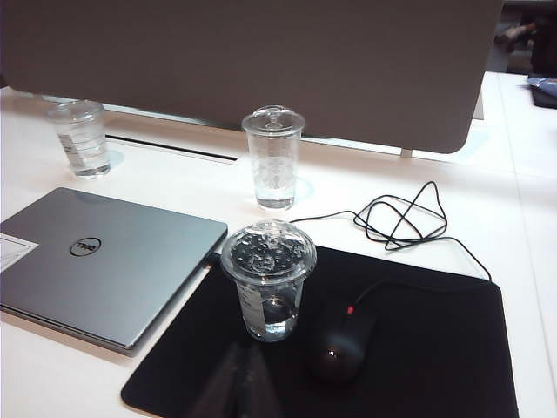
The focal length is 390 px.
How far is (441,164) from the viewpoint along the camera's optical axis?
783 millimetres

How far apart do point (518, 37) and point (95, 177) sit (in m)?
3.499

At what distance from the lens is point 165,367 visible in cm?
41.2

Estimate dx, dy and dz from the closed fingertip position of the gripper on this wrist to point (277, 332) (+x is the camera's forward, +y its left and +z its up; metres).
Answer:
(0.331, -0.002, -0.097)

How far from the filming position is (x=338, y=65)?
731mm

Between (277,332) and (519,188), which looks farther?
(519,188)

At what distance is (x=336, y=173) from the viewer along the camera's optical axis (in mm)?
753

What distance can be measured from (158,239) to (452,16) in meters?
0.559

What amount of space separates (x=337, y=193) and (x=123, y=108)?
2.206ft

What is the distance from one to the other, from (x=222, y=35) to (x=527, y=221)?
638 mm

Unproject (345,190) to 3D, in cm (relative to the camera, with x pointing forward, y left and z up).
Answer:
(70.4, -11.1, 3.1)

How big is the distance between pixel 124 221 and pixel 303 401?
14.76 inches

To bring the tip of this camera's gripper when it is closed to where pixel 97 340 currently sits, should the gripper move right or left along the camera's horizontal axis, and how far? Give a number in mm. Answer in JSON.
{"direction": "left", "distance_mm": 191}

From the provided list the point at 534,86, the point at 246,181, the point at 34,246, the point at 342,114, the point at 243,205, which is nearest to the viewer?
the point at 34,246

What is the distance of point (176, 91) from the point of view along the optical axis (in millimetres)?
906

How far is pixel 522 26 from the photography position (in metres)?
3.116

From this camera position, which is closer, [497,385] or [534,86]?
[497,385]

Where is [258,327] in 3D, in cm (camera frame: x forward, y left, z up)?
(42.5, 2.7, -12.9)

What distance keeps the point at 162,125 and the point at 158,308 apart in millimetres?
612

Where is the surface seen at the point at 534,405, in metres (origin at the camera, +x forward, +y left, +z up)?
(0.376, -0.240, -0.188)

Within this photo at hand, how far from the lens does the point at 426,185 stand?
715mm

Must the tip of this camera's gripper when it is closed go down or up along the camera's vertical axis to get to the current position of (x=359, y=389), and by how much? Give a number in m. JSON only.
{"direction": "down", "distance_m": 0.141}

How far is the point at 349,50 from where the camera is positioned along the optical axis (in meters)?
0.707

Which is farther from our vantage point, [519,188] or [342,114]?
[342,114]

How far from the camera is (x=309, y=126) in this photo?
0.833m

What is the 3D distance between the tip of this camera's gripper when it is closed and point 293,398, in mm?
323

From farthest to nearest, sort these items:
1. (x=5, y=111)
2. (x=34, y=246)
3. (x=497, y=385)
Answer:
(x=5, y=111), (x=34, y=246), (x=497, y=385)
